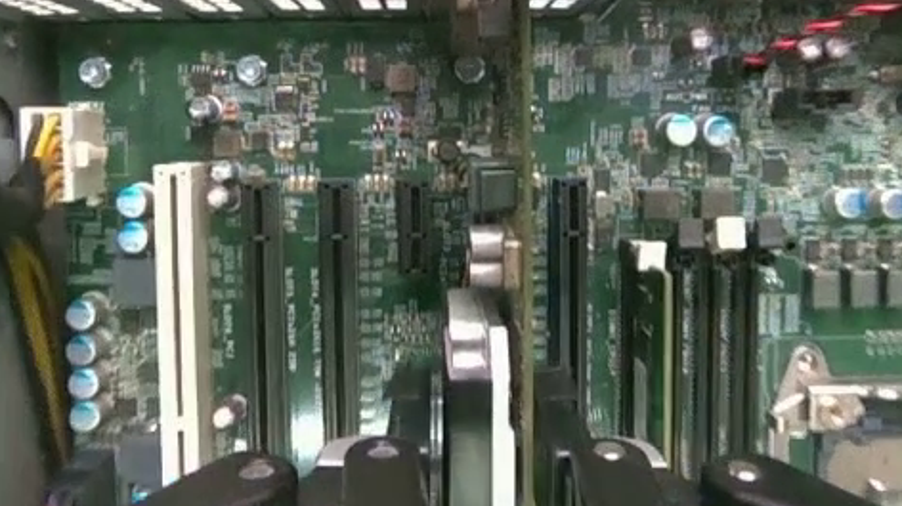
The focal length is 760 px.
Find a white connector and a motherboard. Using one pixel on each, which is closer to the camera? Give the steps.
White connector: pixel (83, 119), depth ≈ 18.6 cm
Motherboard: pixel (788, 262), depth ≈ 20.8 cm
Depths: 18.6 < 20.8
Closer: white connector
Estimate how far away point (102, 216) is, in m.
0.203
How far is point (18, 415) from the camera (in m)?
0.192
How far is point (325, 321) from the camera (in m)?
0.205
